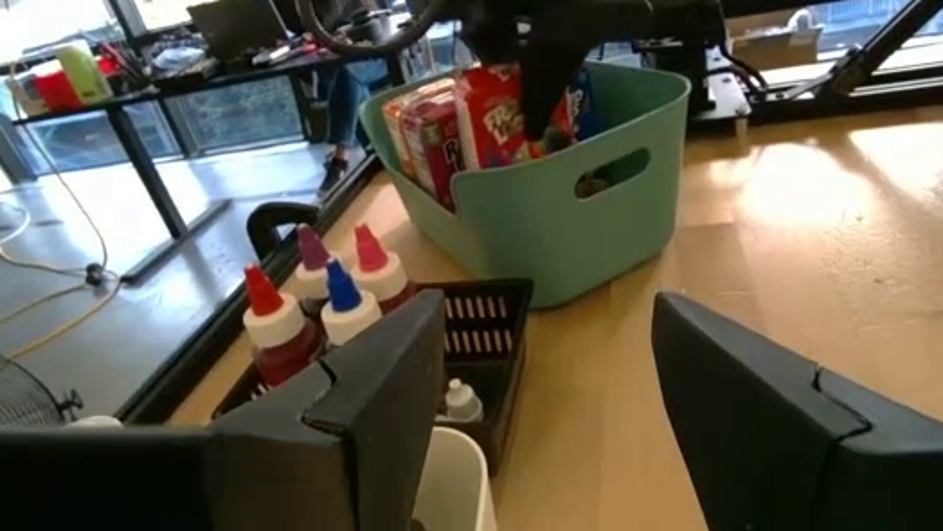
How far across, left or right, is the basket at pixel x=612, y=193 from the jaws? (Unit: cm)
Right by 6.5cm.

How deep is the basket at pixel x=612, y=193 relative to the fingertips, in the gripper's pointing direction? (Unit: cm)
~25.9cm.

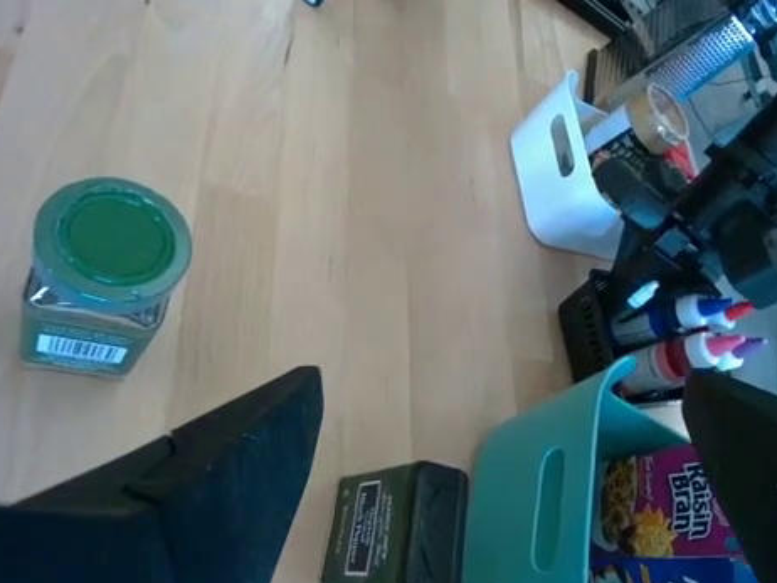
How far across, left or right, is the dark box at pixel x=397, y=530 from the jaws? (Unit: cm)
Left by 3.7cm.

How deep is the dark box relative to the fingertips, in the gripper's pointing direction? (Unit: cm)
~9.3cm.

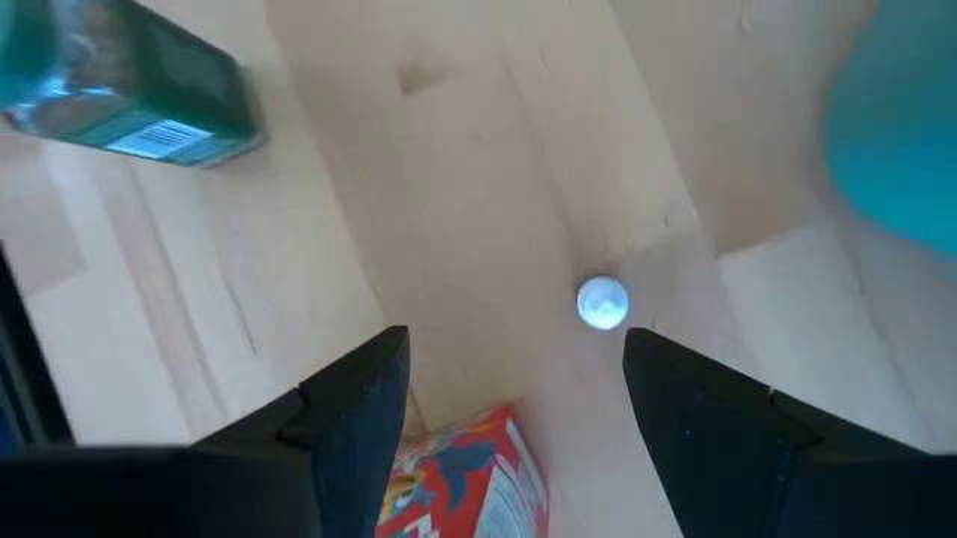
How far across, left or right, is the red cereal box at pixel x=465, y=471 from the jaws? (Unit: cm)
Left by 1.4cm.

How deep is the red cereal box relative to the fingertips, in the gripper's pointing direction? (Unit: cm)
~2.6cm.

